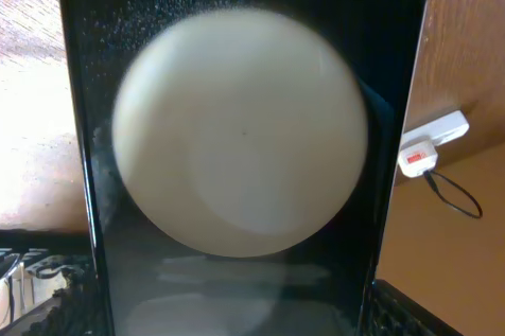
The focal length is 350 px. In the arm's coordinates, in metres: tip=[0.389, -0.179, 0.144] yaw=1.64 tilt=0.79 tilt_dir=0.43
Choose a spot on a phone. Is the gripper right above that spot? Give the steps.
Phone: pixel (241, 174)
Where the gripper would land: (237, 296)
Error right in the image ≈ 0.009 m
Error up in the image ≈ 0.027 m
Image right, in the arm's axes = (cos(yaw), sin(yaw)) = (cos(1.64), sin(1.64)) = (-0.069, 0.998)
Image up, in the arm's axes = (-sin(yaw), cos(yaw)) = (-0.998, -0.069)
Move = error right × image right + error up × image up = 0.009 × (-0.069, 0.998) + 0.027 × (-0.998, -0.069) = (-0.028, 0.007) m
Target = tip + move = (0.389, -0.179) + (-0.028, 0.007) = (0.361, -0.172) m
Distance to move = √((-0.028)² + 0.007²) = 0.029 m
Lined up (within 0.02 m)? 0.029 ≥ 0.02, so no
